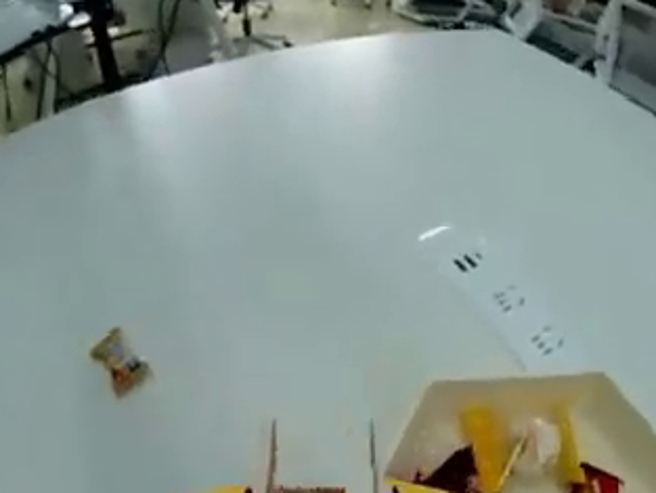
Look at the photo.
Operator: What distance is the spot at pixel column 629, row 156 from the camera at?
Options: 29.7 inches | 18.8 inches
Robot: 18.8 inches
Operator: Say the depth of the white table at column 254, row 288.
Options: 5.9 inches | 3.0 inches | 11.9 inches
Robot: 11.9 inches
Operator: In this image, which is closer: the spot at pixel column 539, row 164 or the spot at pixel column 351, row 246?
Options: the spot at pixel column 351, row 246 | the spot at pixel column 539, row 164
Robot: the spot at pixel column 351, row 246
